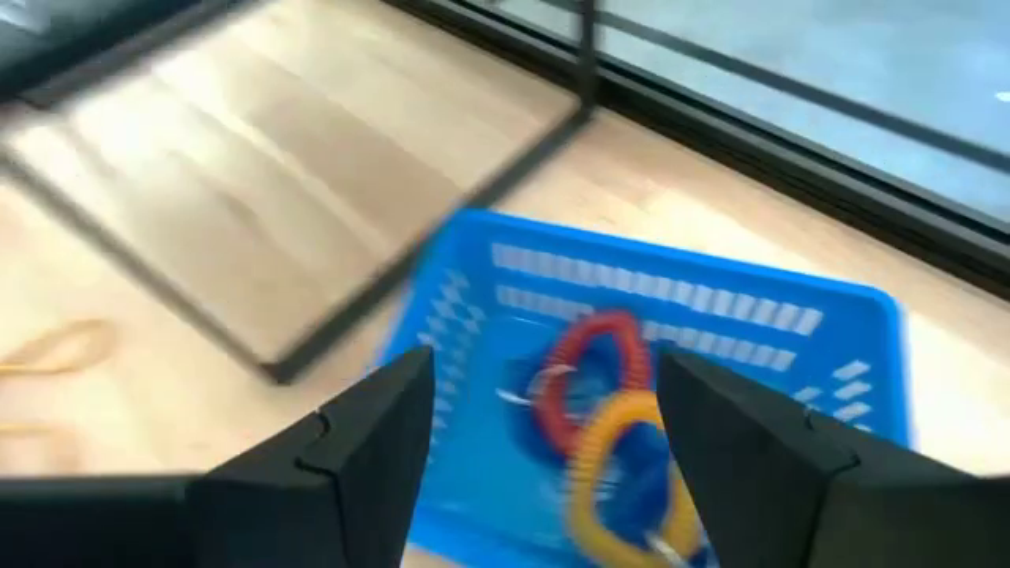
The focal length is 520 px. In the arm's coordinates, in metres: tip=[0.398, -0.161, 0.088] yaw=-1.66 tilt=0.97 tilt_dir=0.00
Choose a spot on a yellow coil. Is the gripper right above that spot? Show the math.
Yellow coil: at (624, 459)
Going straight down, the gripper lands at: (566, 482)
Error right in the image ≈ 0.020 m
Error up in the image ≈ 0.003 m
Image right, in the arm's axes = (cos(yaw), sin(yaw)) = (cos(-1.66), sin(-1.66)) = (-0.089, -0.996)
Image up, in the arm's axes = (-sin(yaw), cos(yaw)) = (0.996, -0.089)
Move = error right × image right + error up × image up = 0.020 × (-0.089, -0.996) + 0.003 × (0.996, -0.089) = (0.001, -0.020) m
Target = tip + move = (0.398, -0.161) + (0.001, -0.020) = (0.399, -0.181) m
Distance to move = √(0.001² + (-0.020)²) = 0.02002 m
Lined up (within 0.02 m)? 0.02002 ≥ 0.02, so no
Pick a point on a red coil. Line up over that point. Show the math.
Red coil: at (587, 371)
Going straight down, the gripper lands at: (566, 482)
Error right in the image ≈ 0.011 m
Error up in the image ≈ 0.041 m
Image right, in the arm's axes = (cos(yaw), sin(yaw)) = (cos(-1.66), sin(-1.66)) = (-0.089, -0.996)
Image up, in the arm's axes = (-sin(yaw), cos(yaw)) = (0.996, -0.089)
Move = error right × image right + error up × image up = 0.011 × (-0.089, -0.996) + 0.041 × (0.996, -0.089) = (0.040, -0.015) m
Target = tip + move = (0.398, -0.161) + (0.040, -0.015) = (0.438, -0.176) m
Distance to move = √(0.040² + (-0.015)²) = 0.043 m
Lined up before the move (within 0.02 m)? 0.043 ≥ 0.02, so no
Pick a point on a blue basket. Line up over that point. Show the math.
Blue basket: at (663, 317)
Going straight down, the gripper lands at: (566, 482)
Error right in the image ≈ 0.041 m
Error up in the image ≈ 0.054 m
Image right, in the arm's axes = (cos(yaw), sin(yaw)) = (cos(-1.66), sin(-1.66)) = (-0.089, -0.996)
Image up, in the arm's axes = (-sin(yaw), cos(yaw)) = (0.996, -0.089)
Move = error right × image right + error up × image up = 0.041 × (-0.089, -0.996) + 0.054 × (0.996, -0.089) = (0.050, -0.046) m
Target = tip + move = (0.398, -0.161) + (0.050, -0.046) = (0.448, -0.207) m
Distance to move = √(0.050² + (-0.046)²) = 0.068 m
Lined up before the move (within 0.02 m)? 0.068 ≥ 0.02, so no
